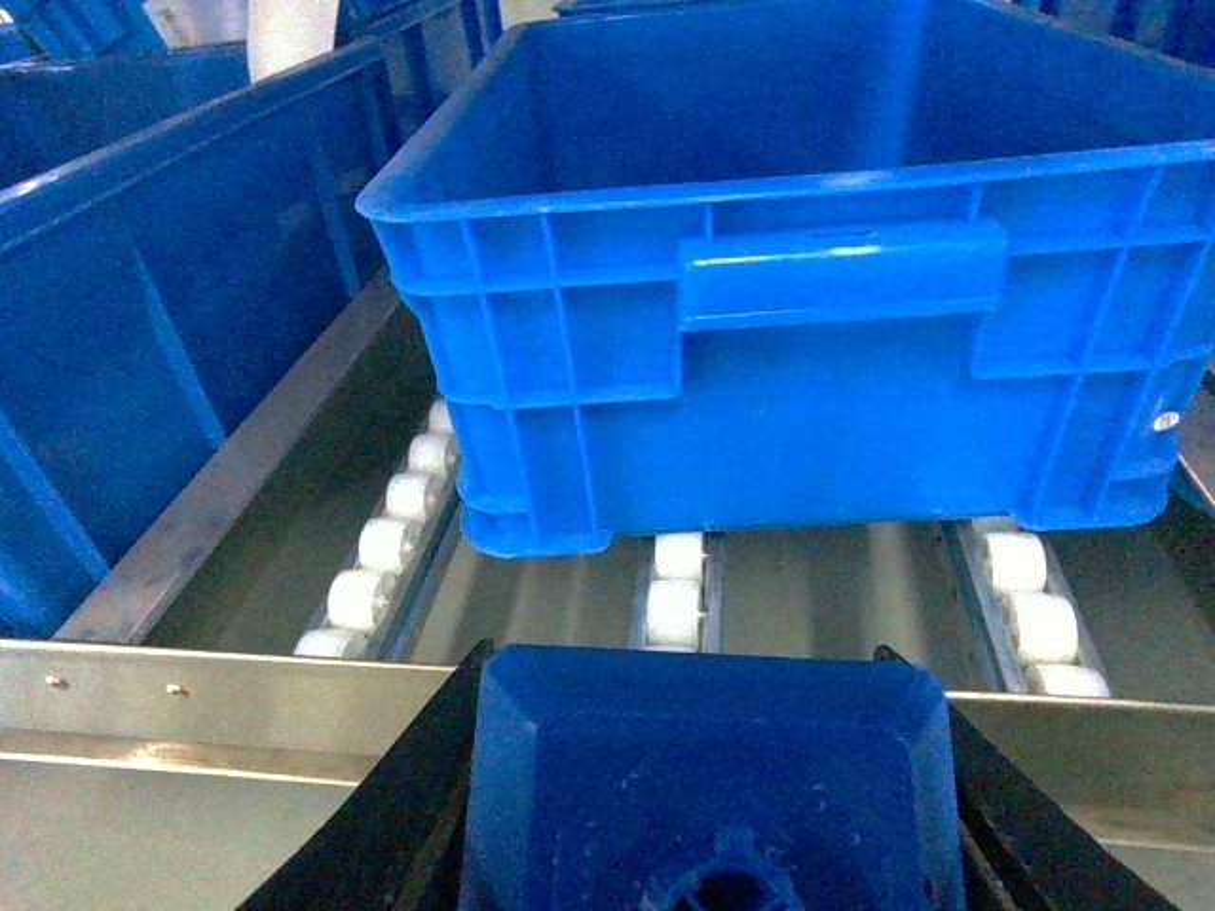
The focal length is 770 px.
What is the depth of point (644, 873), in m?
0.06
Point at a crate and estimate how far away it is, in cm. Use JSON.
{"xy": [752, 264], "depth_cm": 23.8}
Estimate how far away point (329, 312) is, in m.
0.53
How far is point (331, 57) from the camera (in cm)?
51.2
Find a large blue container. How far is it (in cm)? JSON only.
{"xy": [648, 779], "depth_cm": 6.2}
